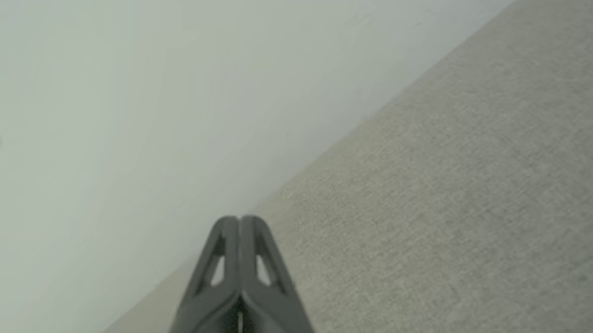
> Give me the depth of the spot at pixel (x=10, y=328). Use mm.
739 millimeters
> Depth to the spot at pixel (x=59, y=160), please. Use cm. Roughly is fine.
60 centimeters
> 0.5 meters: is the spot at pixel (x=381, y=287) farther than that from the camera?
no
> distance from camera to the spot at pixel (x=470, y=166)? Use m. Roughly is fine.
0.28 meters
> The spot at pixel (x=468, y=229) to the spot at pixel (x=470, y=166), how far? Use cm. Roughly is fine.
5 centimeters
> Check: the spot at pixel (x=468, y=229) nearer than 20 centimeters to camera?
no
